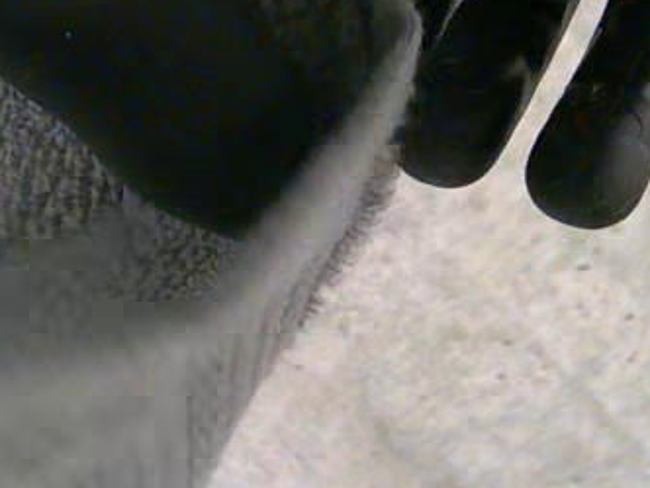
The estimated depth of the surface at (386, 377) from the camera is 0.647 m.
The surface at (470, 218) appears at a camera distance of 0.626 m.
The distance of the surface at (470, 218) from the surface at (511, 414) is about 0.161 m.
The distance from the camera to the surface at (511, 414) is 0.620 m.
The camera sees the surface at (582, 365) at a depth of 0.605 m.
